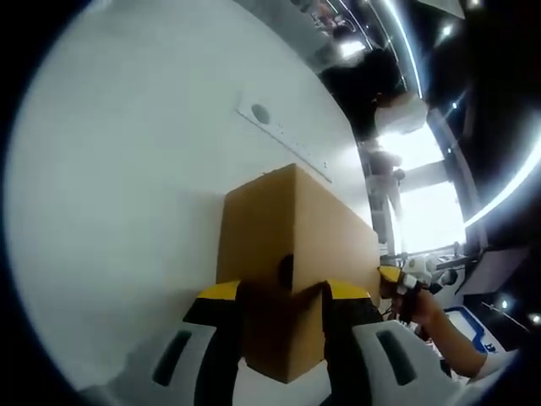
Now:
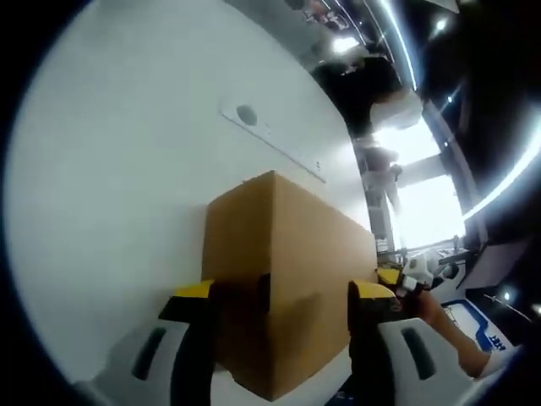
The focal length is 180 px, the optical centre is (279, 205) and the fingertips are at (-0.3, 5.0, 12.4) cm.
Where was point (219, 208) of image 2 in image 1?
[238, 199]
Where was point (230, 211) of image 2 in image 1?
[251, 202]
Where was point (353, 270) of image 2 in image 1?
[359, 265]
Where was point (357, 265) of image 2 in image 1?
[362, 261]
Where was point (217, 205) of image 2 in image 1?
[236, 196]
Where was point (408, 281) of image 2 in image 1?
[408, 279]
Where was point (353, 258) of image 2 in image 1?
[360, 255]
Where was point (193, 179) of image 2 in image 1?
[210, 172]
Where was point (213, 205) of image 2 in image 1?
[231, 196]
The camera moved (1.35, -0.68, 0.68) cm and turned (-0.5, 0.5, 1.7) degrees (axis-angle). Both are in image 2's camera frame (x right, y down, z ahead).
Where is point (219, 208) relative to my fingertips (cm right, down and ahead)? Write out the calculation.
Same point in image 1: (238, 199)
Lens distortion: too large to triangulate
Depth ~ 14.8 cm
Right of the camera ~ -5.2 cm
Down from the camera ~ 0.2 cm
From the fingertips = (right, down, depth) - fingertips = (-5.2, 0.2, 14.8) - (-0.3, 5.0, 12.4) = (-4.9, -4.8, 2.4) cm
Between the fingers? no
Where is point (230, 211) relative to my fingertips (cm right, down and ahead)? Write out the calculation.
Same point in image 1: (251, 202)
Lens distortion: too large to triangulate
Depth ~ 13.4 cm
Right of the camera ~ -3.8 cm
Down from the camera ~ 0.5 cm
From the fingertips = (right, down, depth) - fingertips = (-3.8, 0.5, 13.4) - (-0.3, 5.0, 12.4) = (-3.5, -4.5, 1.0) cm
Between the fingers? no
